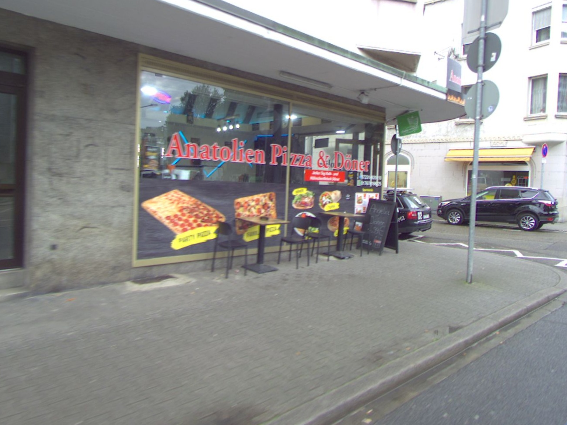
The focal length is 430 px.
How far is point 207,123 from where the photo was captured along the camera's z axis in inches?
437

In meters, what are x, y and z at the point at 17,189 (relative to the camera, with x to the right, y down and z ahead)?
(-3.07, -0.25, 4.76)

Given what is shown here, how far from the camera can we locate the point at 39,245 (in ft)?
15.3

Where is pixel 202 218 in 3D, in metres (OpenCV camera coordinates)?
(-1.18, 0.09, 6.24)

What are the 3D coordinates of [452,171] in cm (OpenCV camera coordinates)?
(888, -213, 2380)

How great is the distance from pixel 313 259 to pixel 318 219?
0.89 m

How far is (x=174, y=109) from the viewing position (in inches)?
417

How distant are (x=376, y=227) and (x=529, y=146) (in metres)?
16.1

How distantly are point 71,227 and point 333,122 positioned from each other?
676cm

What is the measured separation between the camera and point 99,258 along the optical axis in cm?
515

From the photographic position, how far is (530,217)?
17.8 metres

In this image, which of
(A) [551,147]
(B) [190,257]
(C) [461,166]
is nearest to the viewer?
(B) [190,257]

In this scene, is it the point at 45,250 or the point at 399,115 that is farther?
the point at 399,115

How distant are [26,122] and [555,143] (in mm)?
22315

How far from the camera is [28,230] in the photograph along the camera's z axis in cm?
479

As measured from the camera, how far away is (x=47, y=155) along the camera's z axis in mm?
4651

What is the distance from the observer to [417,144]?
84.3 ft

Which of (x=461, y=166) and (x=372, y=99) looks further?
(x=461, y=166)

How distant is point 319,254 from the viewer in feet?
26.3

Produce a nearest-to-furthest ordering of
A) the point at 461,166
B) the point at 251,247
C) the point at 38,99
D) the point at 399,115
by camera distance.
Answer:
the point at 38,99 < the point at 251,247 < the point at 399,115 < the point at 461,166

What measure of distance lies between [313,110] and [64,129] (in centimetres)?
477

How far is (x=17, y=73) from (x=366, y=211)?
6366 mm

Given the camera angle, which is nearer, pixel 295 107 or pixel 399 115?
pixel 295 107
